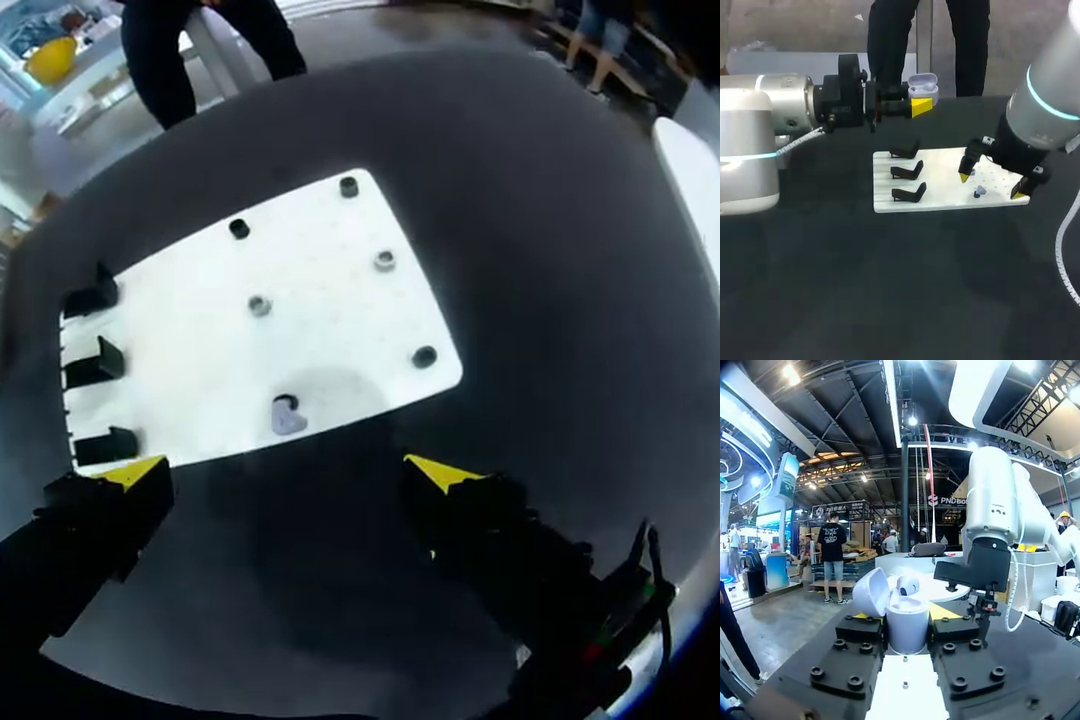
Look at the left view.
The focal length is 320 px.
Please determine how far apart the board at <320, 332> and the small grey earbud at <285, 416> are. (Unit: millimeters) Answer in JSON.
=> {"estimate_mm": 51}
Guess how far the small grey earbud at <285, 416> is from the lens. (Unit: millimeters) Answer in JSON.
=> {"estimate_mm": 170}
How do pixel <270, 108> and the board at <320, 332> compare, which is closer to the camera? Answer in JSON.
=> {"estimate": "board at <320, 332>"}
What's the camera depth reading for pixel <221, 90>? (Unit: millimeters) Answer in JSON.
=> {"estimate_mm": 636}
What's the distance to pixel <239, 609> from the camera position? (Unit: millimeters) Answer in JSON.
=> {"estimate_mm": 154}
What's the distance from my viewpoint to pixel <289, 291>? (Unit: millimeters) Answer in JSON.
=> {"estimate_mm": 183}
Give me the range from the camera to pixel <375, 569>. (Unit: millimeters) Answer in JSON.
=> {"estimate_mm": 157}
